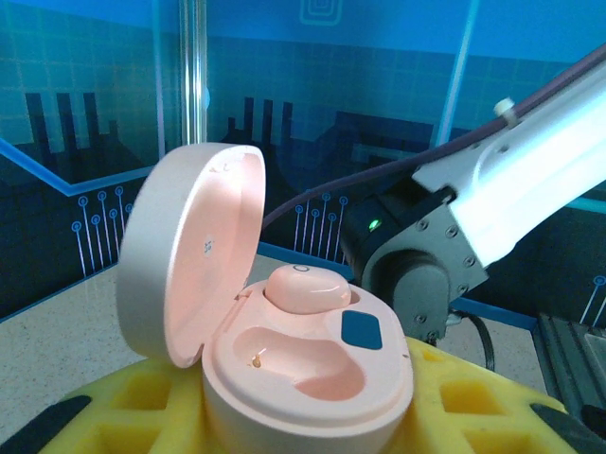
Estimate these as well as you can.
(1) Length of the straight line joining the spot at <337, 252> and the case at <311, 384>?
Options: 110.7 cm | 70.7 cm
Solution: 70.7 cm
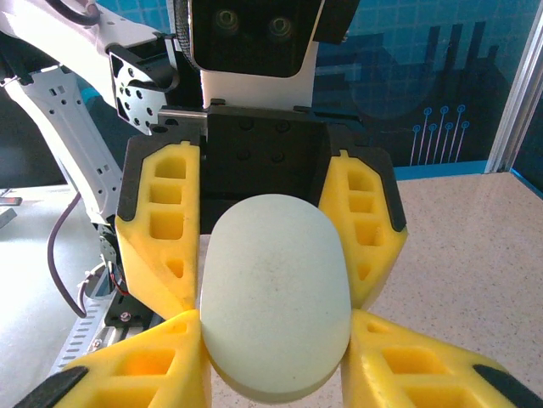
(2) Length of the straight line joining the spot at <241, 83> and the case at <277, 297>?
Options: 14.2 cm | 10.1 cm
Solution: 10.1 cm
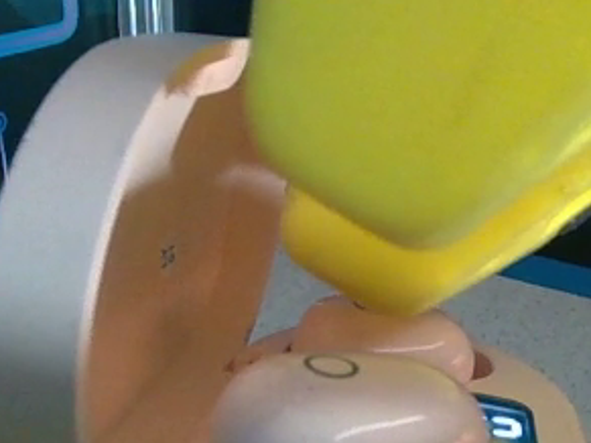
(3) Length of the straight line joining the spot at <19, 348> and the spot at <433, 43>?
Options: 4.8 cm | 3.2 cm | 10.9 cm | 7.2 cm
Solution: 3.2 cm
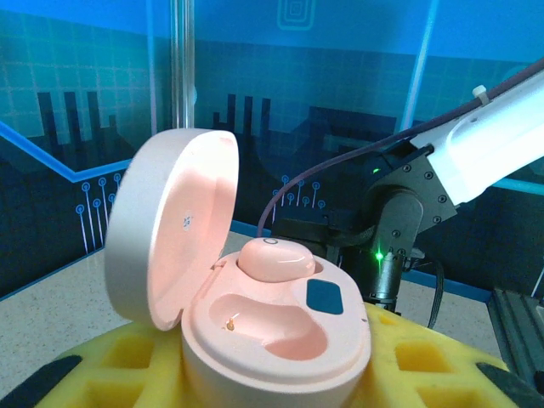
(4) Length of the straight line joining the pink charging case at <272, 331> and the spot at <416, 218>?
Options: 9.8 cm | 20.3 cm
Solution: 20.3 cm
